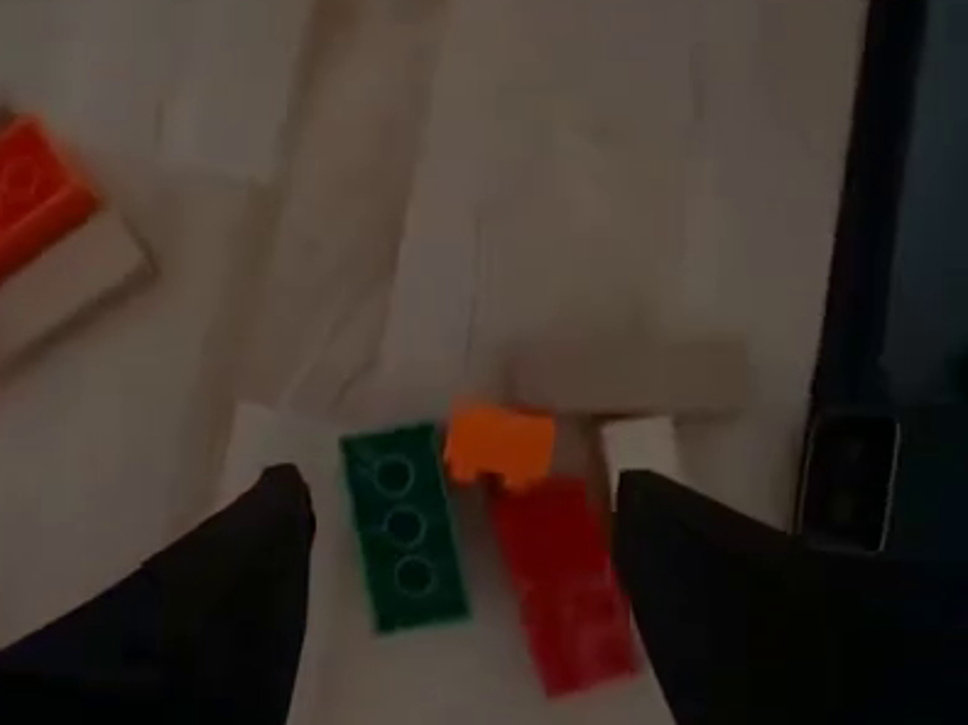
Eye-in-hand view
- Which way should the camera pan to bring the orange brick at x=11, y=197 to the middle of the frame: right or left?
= left
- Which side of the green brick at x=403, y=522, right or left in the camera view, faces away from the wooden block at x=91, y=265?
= right
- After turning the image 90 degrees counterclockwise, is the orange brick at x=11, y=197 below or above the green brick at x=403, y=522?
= below
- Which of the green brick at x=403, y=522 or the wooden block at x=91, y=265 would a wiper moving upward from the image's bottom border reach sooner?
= the green brick
